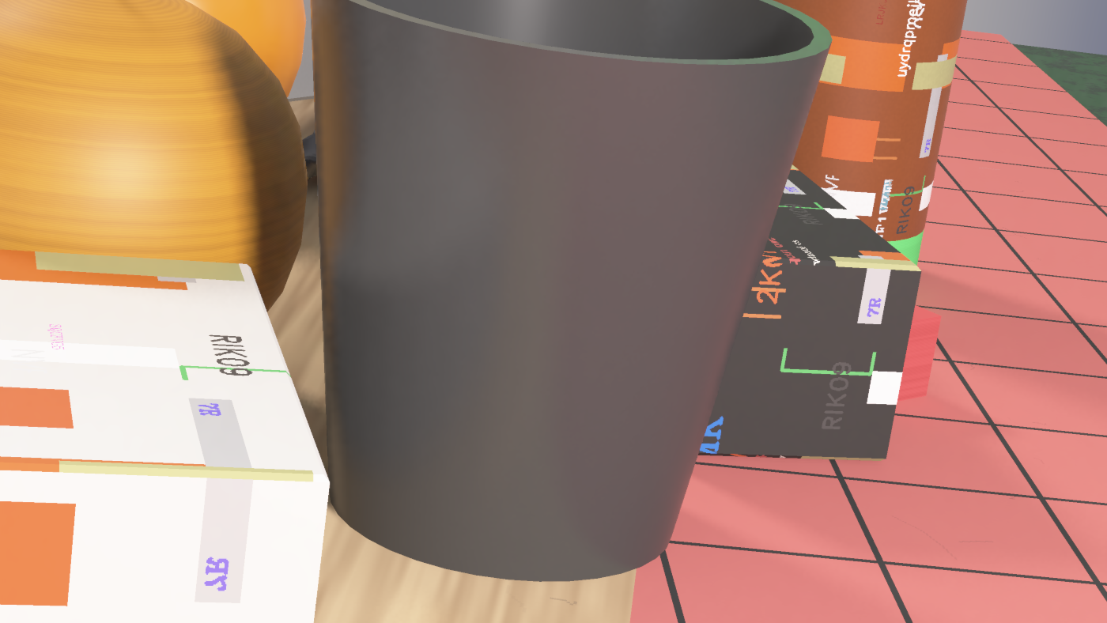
- I'd like the distance from the camera to the spot at pixel (508, 150). (Unit: inches)
- Close to 14.7 inches.
- For this image, determine the depth of the cup at (541, 261). (Unit: inches)
- Somewhere near 15.0 inches.
- Need the closer of the spot at pixel (954, 481) and the spot at pixel (603, 504) to the camera.
- That's the spot at pixel (603, 504).
- Estimate the real-world distance between the spot at pixel (954, 481) and the spot at pixel (90, 432). (Unit: inches)
- Roughly 7.8 inches in a straight line.
- At what distance from the camera does the spot at pixel (89, 314) appear in inches?
- Roughly 15.2 inches.
- What is the distance between the camera and the spot at pixel (90, 432) in inches?
- Roughly 13.4 inches.
